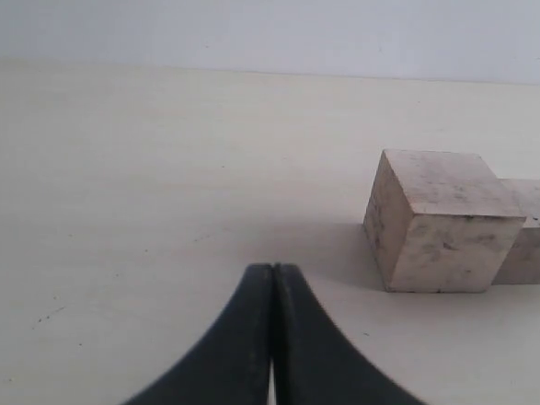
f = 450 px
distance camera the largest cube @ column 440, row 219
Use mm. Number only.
288
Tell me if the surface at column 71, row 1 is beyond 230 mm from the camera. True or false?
true
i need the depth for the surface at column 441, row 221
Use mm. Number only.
289
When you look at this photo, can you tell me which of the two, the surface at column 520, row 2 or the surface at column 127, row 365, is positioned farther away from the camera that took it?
surface at column 520, row 2
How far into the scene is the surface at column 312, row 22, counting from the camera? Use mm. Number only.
599
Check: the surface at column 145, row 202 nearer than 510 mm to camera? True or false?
true
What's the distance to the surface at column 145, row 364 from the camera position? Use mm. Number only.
278
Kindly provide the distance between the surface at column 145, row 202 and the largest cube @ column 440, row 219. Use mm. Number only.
241
